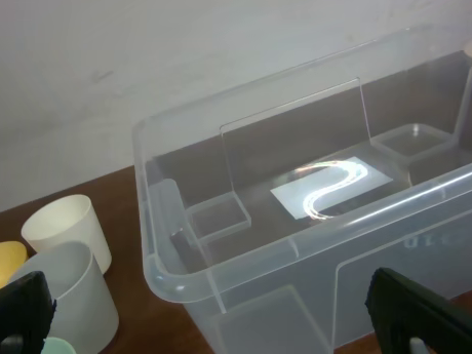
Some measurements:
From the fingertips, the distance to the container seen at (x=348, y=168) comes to 14.6in.
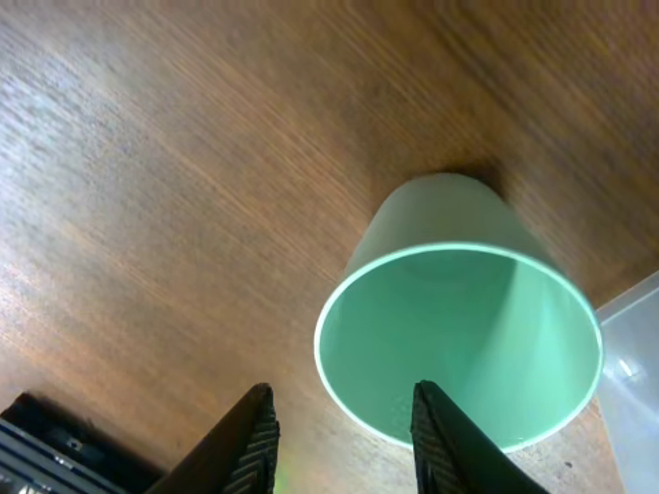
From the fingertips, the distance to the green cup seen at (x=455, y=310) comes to 3.9in.
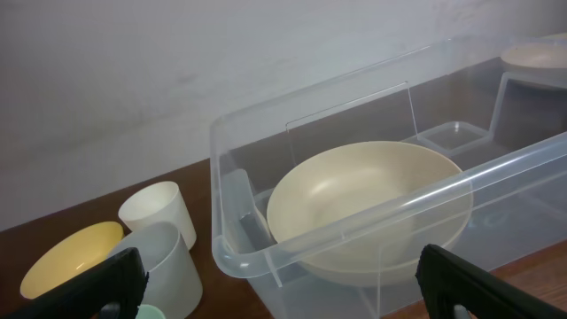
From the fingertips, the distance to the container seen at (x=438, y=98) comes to 17.3in.
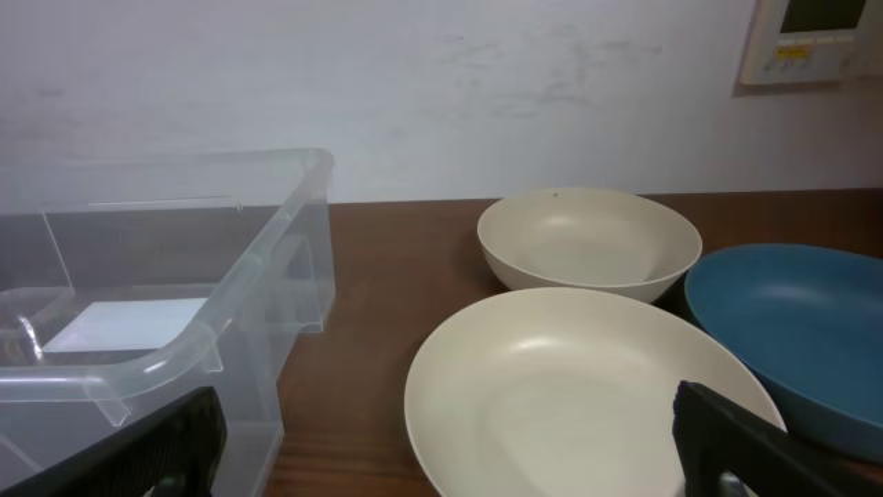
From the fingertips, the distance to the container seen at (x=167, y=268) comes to 17.5in.
